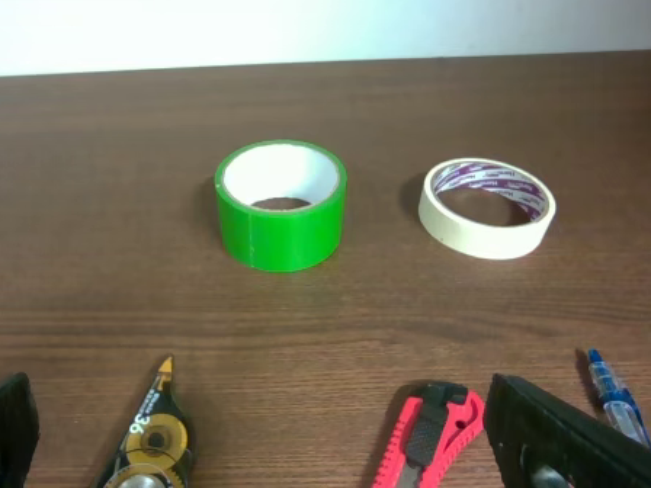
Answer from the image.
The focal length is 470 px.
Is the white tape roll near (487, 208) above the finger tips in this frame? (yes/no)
Yes.
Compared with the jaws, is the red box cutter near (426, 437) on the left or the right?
right
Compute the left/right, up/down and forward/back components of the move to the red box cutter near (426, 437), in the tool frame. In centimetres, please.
7.6 to the right / 11.4 down / 9.0 forward
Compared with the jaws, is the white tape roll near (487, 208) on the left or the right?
right
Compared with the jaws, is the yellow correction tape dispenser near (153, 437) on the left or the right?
left
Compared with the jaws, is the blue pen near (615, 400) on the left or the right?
right
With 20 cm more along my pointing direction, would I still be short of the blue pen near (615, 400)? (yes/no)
No.
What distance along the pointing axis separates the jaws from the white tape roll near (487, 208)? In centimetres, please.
26.8
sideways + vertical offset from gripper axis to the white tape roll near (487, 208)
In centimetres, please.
17.1 to the right / 6.9 down
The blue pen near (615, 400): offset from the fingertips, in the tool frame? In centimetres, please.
17.7 to the right / 10.8 down / 10.8 forward
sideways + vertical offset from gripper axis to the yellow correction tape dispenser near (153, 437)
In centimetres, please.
5.4 to the left / 11.5 down
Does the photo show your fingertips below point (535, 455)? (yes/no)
No.
